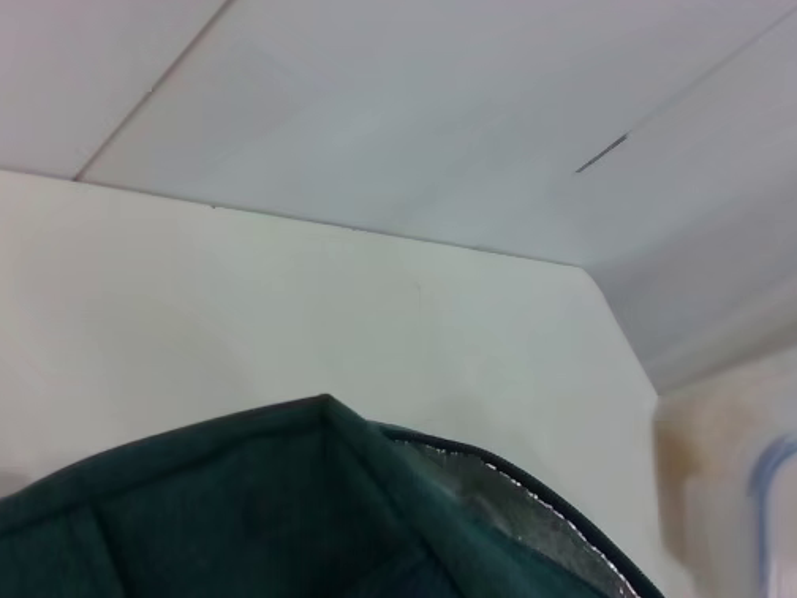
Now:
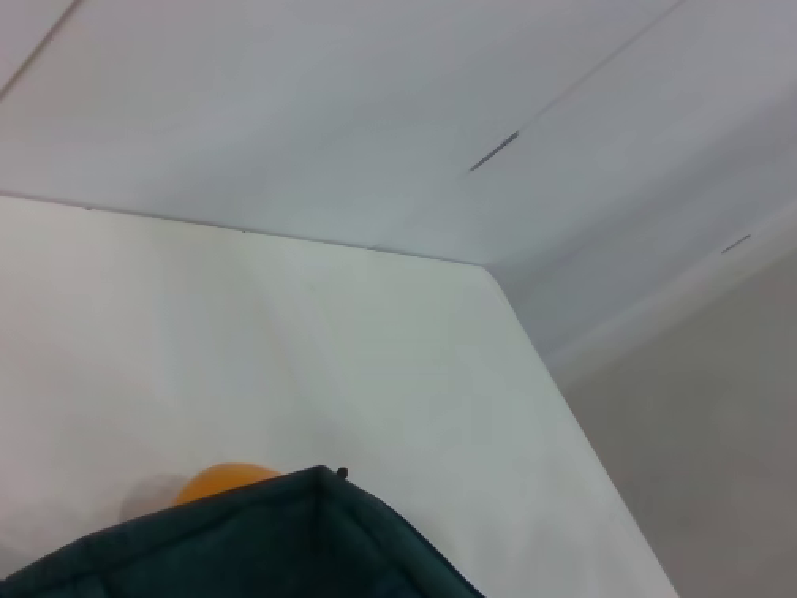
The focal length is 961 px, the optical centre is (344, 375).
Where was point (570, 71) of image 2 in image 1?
[681, 76]
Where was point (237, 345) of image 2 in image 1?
[345, 338]
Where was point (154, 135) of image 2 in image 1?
[277, 137]
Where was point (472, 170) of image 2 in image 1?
[577, 172]
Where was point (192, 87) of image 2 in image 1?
[315, 92]
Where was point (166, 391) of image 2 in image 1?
[280, 380]
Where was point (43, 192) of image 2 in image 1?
[172, 190]
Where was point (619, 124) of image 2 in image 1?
[728, 127]
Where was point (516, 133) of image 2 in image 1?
[623, 136]
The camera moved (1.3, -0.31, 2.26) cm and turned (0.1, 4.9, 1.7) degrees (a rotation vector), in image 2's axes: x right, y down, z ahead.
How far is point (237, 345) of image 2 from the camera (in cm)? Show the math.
Match in image 1: (345, 338)
Lens distortion: small
With the camera's turn undone = (345, 338) rotated by (-0.1, -4.9, -1.7) degrees = (262, 341)
Disparity in x = 262 - 237 = 25 px
Pixels from centre = 262 - 344 = -82 px
Depth = (focal length * move right - pixels from centre * move ahead) / disparity = (961 * 1.3 - (-82) * 2.26) / 25 = (1249.3 - (-185.32)) / 25 = 1434.62 / 25 = 57.4 cm
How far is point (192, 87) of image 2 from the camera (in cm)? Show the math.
Match in image 1: (315, 92)
Lens distortion: small
With the camera's turn undone = (315, 92) rotated by (-0.1, -4.9, -1.7) degrees = (224, 94)
Disparity in x = 224 - 192 = 32 px
Pixels from centre = 224 - 344 = -120 px
Depth = (focal length * move right - pixels from centre * move ahead) / disparity = (961 * 1.3 - (-120) * 2.26) / 32 = (1249.3 - (-271.2)) / 32 = 1520.5 / 32 = 47.5 cm
